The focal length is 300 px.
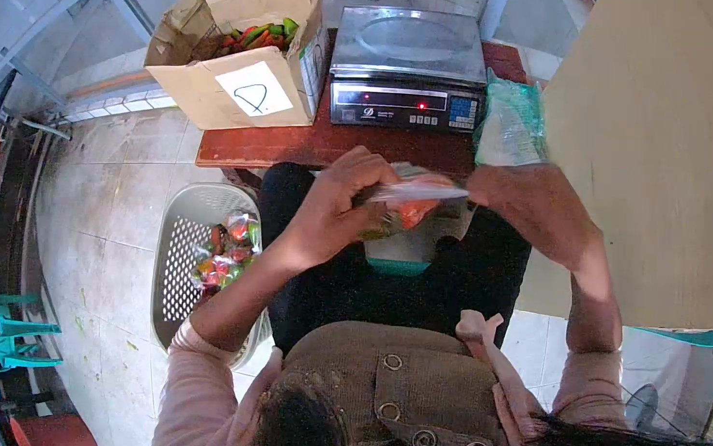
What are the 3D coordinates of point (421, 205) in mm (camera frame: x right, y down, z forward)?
(68, -18, 308)

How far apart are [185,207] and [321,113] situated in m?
0.437

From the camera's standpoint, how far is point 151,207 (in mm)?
1118

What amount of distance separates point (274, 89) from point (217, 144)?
266 millimetres

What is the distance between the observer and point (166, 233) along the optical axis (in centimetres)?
66.2

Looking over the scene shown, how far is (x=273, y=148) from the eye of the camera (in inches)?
26.03

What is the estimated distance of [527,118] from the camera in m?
0.603

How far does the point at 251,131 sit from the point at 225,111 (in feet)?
0.296

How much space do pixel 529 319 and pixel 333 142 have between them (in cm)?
93.5

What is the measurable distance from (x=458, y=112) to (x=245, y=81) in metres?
0.448

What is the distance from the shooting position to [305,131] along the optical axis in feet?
2.164

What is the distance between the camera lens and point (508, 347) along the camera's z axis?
92.2cm

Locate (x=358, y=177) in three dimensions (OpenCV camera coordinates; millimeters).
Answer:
(1, -40, 259)

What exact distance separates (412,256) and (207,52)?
761mm

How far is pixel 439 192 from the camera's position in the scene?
0.255 meters

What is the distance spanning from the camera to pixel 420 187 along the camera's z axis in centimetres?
25.8

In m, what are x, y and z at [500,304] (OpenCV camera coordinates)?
(0.276, 0.160, 0.514)

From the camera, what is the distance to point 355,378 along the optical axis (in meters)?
0.247
